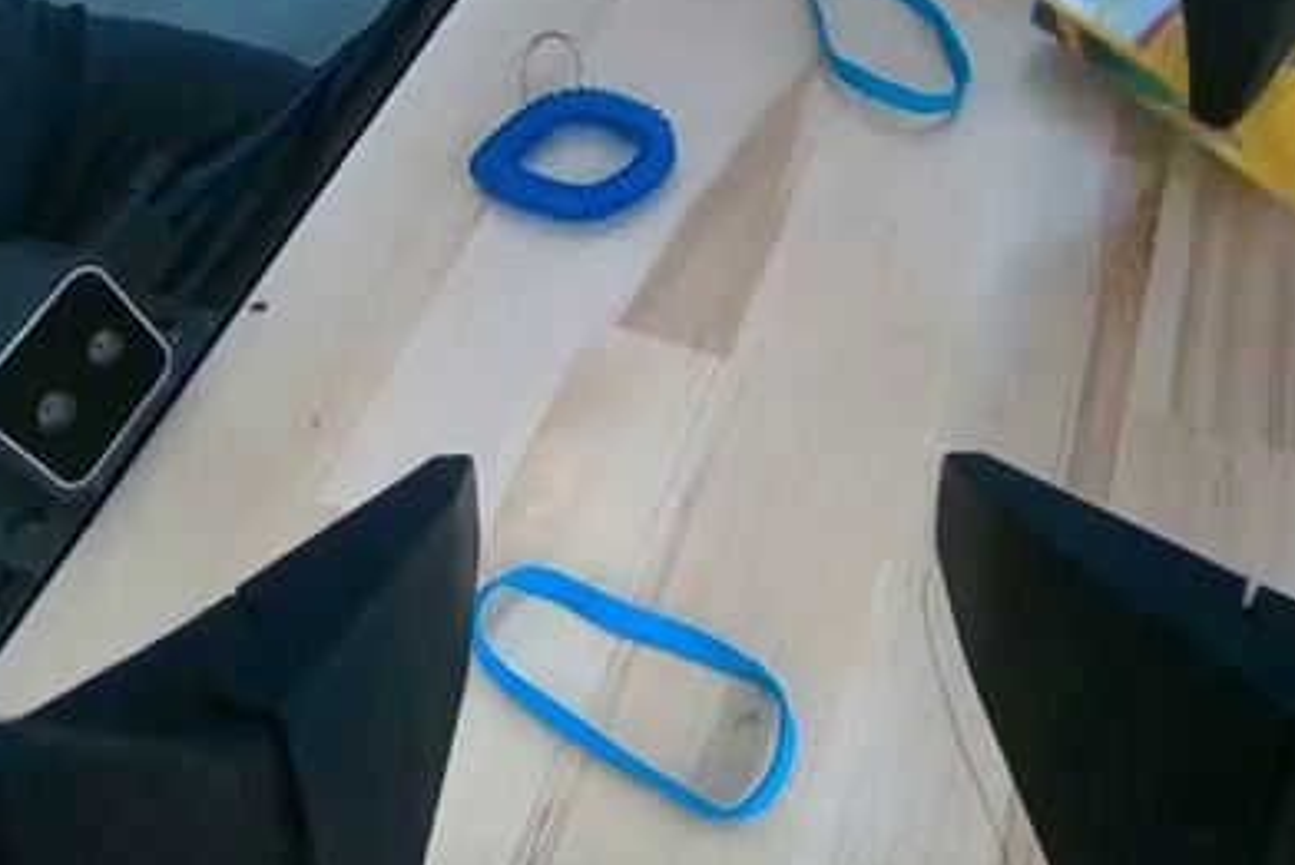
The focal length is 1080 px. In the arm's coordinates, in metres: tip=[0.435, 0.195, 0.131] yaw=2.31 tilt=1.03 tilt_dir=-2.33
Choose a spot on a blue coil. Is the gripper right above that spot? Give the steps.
Blue coil: at (574, 150)
Spot straight below the gripper: (768, 809)
Gap right in the picture ≈ -0.042 m
Gap up in the picture ≈ 0.181 m
Picture right, in the arm's axes = (cos(yaw), sin(yaw)) = (cos(2.31), sin(2.31)) = (-0.674, 0.739)
Picture up, in the arm's axes = (-sin(yaw), cos(yaw)) = (-0.739, -0.674)
Move = gap right × picture right + gap up × picture up = -0.042 × (-0.674, 0.739) + 0.181 × (-0.739, -0.674) = (-0.105, -0.153) m
New position = tip + move = (0.435, 0.195) + (-0.105, -0.153) = (0.330, 0.042) m
Length of the move = √((-0.105)² + (-0.153)²) = 0.186 m
Lined up (within 0.02 m)? 0.186 ≥ 0.02, so no
